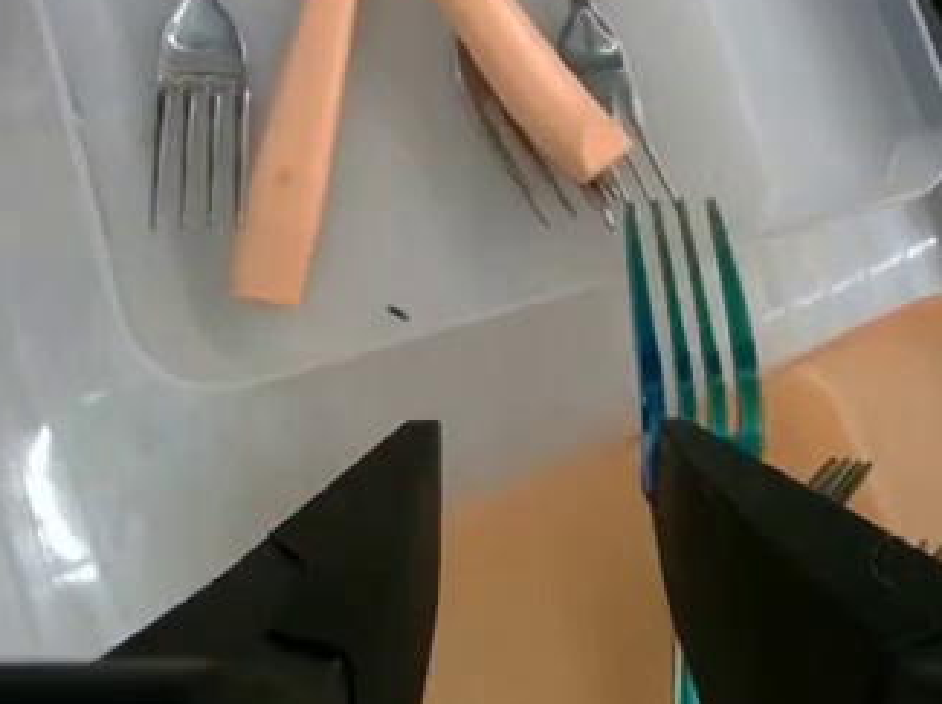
Moving the gripper 0.08 m ahead, are its fingertips carried past the white tray near (757, 1)?
(A) Yes
(B) No
(B) No
Which sideways direction is away from the white tray near (757, 1) for the gripper, left or right?
(A) right
(B) left
(B) left
I need the image direction: is the white tray near (757, 1) up or down from the teal-handled fork near (688, 369) in this shot?
(A) down
(B) up
(B) up
are your jaws left of the teal-handled fork near (688, 369)?
(A) No
(B) Yes
(B) Yes
Does pushing the gripper 0.05 m ahead make its fingertips undershoot the teal-handled fork near (688, 369)?
(A) Yes
(B) No
(A) Yes
